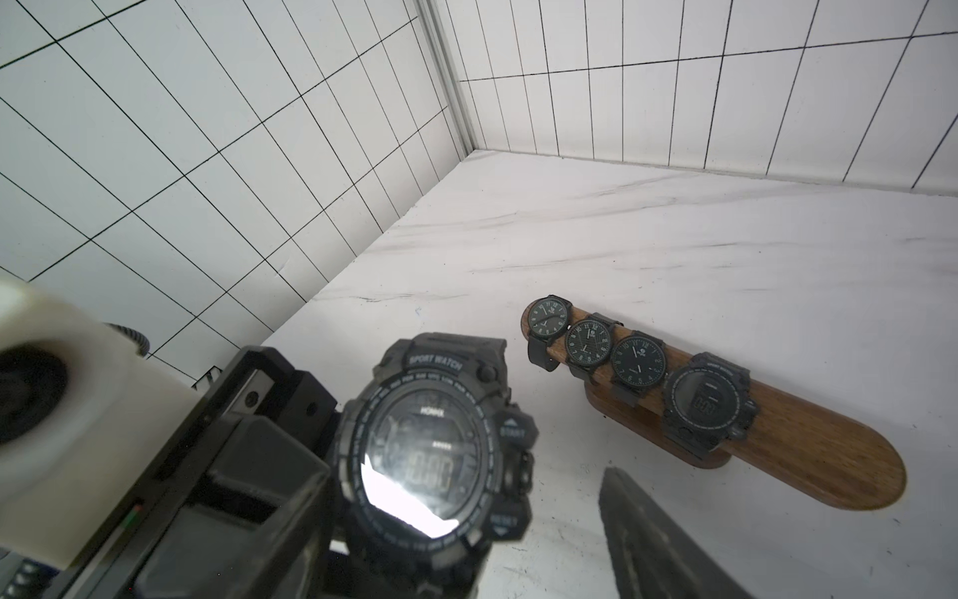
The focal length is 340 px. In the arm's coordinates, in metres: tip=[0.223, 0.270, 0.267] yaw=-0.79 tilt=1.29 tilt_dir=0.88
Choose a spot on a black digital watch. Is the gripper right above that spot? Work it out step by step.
Black digital watch: at (430, 456)
Where the gripper would land: (466, 489)
Offset right in the image ≈ -0.002 m
Offset up in the image ≈ 0.001 m
Image right, in the arm's axes = (cos(yaw), sin(yaw)) = (cos(-0.79), sin(-0.79)) = (0.704, -0.710)
Image up, in the arm's axes = (-sin(yaw), cos(yaw)) = (0.710, 0.704)
Move = offset right · image right + offset up · image up = -0.002 · (0.704, -0.710) + 0.001 · (0.710, 0.704) = (-0.001, 0.002) m
Goal = tip + move = (0.223, 0.270) + (-0.001, 0.002) = (0.222, 0.272) m
Length of the move = √((-0.001)² + 0.002²) = 0.002 m
Lined up (within 0.02 m)? 0.002 < 0.02, so yes
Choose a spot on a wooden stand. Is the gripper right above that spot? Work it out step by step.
Wooden stand: at (828, 456)
Where the gripper would land: (466, 489)
Offset right in the image ≈ 0.174 m
Offset up in the image ≈ 0.053 m
Image right, in the arm's axes = (cos(yaw), sin(yaw)) = (cos(-0.79), sin(-0.79)) = (0.704, -0.710)
Image up, in the arm's axes = (-sin(yaw), cos(yaw)) = (0.710, 0.704)
Move = offset right · image right + offset up · image up = 0.174 · (0.704, -0.710) + 0.053 · (0.710, 0.704) = (0.160, -0.086) m
Goal = tip + move = (0.223, 0.270) + (0.160, -0.086) = (0.383, 0.184) m
Length of the move = √(0.160² + (-0.086)²) = 0.182 m
Lined up (within 0.02 m)? 0.182 ≥ 0.02, so no
